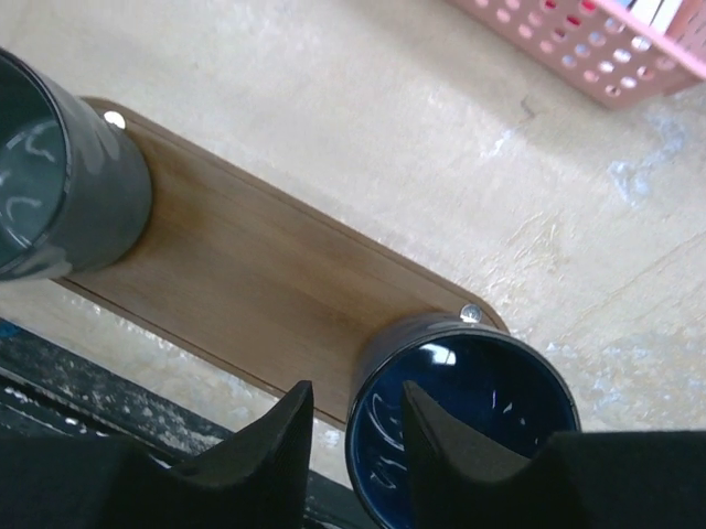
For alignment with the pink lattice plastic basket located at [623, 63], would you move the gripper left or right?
right
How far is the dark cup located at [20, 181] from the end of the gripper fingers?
21.6 cm
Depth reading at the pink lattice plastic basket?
23.6 cm
